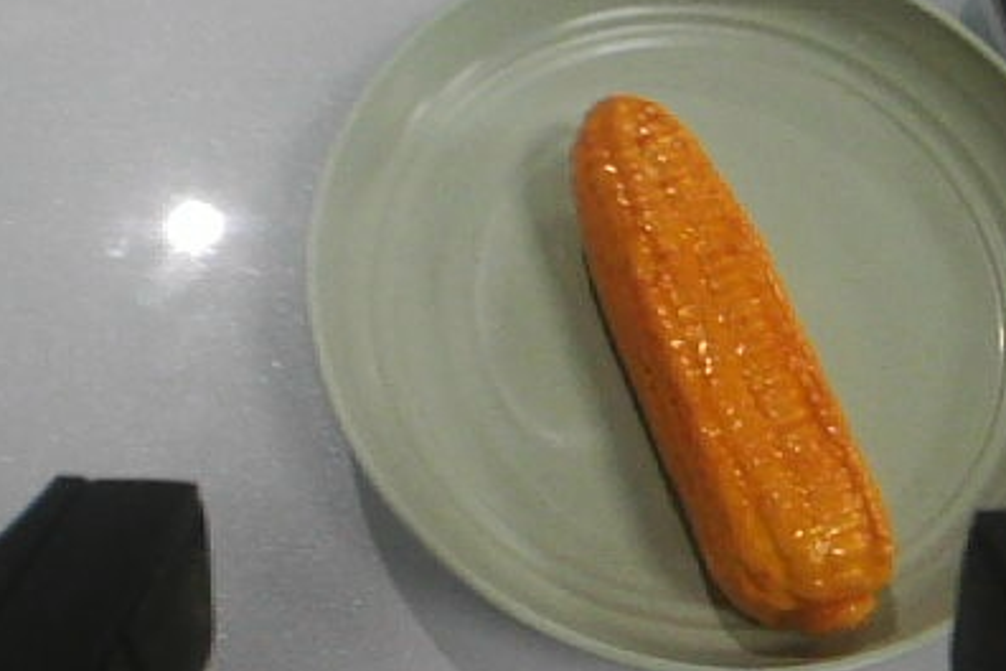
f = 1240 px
**2.5 cm of clearance, enough for the corn? Write 1 for yes and 0 for no.**
0

**Okay, and how long is the corn in centimeters? Number only.**
13.2

**Range to the plate in centimeters? Number only.**
33.5

